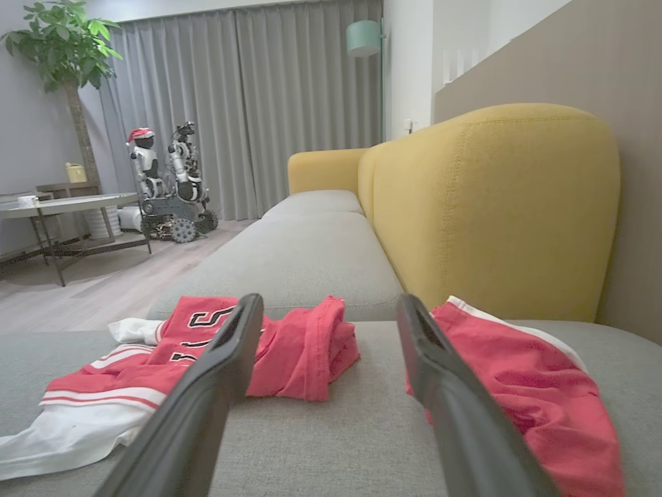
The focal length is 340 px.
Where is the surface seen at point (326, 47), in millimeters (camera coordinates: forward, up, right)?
(3397, 1916, -43)

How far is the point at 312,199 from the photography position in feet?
7.21

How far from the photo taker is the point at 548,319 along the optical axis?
22.89 inches

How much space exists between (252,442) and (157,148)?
4.02 metres

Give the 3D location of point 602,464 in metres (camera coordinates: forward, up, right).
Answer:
(0.202, -0.137, 0.173)

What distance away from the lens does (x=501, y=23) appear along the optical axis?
1512mm

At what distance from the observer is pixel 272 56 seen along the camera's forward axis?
11.271 feet

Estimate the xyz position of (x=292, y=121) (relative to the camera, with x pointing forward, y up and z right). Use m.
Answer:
(3.546, 1.277, -0.394)

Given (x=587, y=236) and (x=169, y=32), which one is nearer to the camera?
(x=587, y=236)

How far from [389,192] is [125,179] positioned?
3.65 m

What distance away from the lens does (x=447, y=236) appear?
58.2cm

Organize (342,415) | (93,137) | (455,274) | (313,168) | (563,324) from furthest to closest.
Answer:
(93,137) → (313,168) → (455,274) → (563,324) → (342,415)

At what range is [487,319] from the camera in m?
0.34

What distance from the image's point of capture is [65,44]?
107.91 inches

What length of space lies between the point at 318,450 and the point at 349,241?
2.677 ft

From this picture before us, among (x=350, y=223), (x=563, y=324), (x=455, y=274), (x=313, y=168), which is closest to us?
(x=563, y=324)

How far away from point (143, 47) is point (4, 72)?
131.8 centimetres

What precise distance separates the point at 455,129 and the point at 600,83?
0.949 feet

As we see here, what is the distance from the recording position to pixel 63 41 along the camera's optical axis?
2.72 m

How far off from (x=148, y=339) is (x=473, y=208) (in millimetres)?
519

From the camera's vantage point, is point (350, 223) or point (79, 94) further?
point (79, 94)

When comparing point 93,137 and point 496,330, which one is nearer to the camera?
point 496,330

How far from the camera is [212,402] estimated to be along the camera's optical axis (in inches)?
2.82
